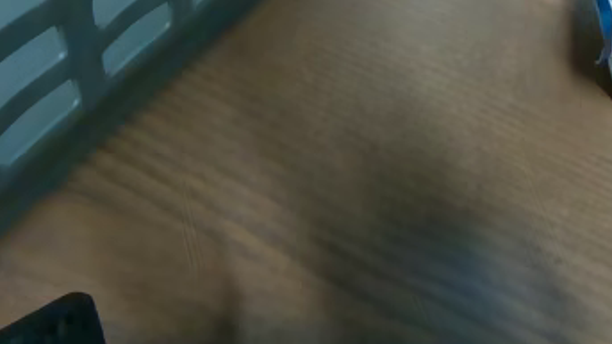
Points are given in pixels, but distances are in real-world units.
The estimated distance from the point at [511, 211] to the point at [232, 261] is 0.104 meters.
The scene depth at the point at [232, 261] is 0.199 meters.
Measured from the camera, the point at [505, 293] is 0.200 meters away.
The distance between the lens and the point at [209, 154] is 0.216 meters.
